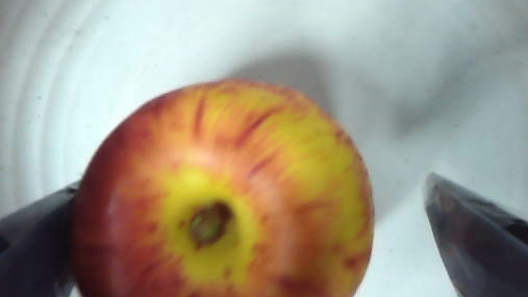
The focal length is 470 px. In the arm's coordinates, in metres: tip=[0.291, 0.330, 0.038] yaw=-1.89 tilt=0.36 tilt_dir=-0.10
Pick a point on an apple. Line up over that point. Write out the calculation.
Apple: at (221, 214)
Going straight down, the gripper lands at: (266, 187)
Gap right in the picture ≈ -0.006 m
Gap up in the picture ≈ 0.003 m
Picture right, in the arm's axes = (cos(yaw), sin(yaw)) = (cos(-1.89), sin(-1.89)) = (-0.314, -0.949)
Picture up, in the arm's axes = (-sin(yaw), cos(yaw)) = (0.949, -0.314)
Move = gap right * picture right + gap up * picture up = -0.006 * (-0.314, -0.949) + 0.003 * (0.949, -0.314) = (0.005, 0.005) m
Goal = tip + move = (0.291, 0.330) + (0.005, 0.005) = (0.296, 0.335) m
Length of the move = sqrt(0.005^2 + 0.005^2) = 0.007 m
Lined up before moving (within 0.02 m)? 0.007 < 0.02, so yes
